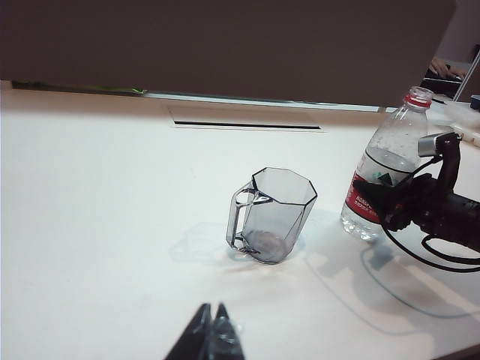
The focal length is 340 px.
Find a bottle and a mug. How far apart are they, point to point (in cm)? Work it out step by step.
Bottle: at (391, 157), depth ≈ 45.7 cm
Mug: at (287, 194), depth ≈ 44.0 cm
Offset across the image ≈ 14.8 cm
Depth offset = 45.7 - 44.0 = 1.7 cm
Distance = √(offset across the image² + depth offset²) = √(14.8² + 1.7²) = 14.9 cm
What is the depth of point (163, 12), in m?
0.716
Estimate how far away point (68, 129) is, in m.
0.624
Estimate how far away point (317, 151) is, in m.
0.765
